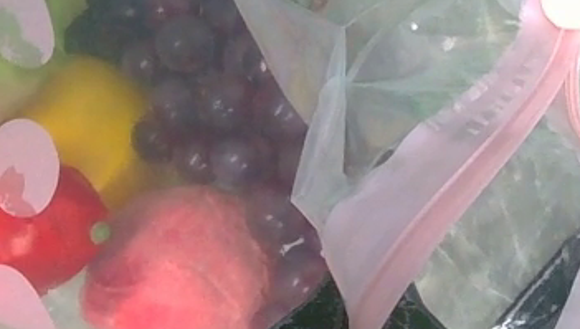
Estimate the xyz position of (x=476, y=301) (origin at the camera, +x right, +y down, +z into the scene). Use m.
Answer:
(0.106, 0.078, 0.395)

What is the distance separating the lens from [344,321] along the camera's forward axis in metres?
0.10

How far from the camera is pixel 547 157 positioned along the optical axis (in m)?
0.39

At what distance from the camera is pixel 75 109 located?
0.25 meters

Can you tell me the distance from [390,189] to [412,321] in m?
0.03

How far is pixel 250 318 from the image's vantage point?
0.803ft

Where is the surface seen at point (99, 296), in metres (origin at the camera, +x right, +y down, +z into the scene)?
(-0.060, 0.043, 0.243)

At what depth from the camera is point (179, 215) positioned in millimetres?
247

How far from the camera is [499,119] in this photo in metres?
0.13

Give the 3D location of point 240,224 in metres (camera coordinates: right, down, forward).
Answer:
(-0.016, 0.020, 0.248)

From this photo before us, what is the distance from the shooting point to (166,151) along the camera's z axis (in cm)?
25.3

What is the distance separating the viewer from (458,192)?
118 mm

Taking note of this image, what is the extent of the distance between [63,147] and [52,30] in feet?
0.13

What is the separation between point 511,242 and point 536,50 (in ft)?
0.90

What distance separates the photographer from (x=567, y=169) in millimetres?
395
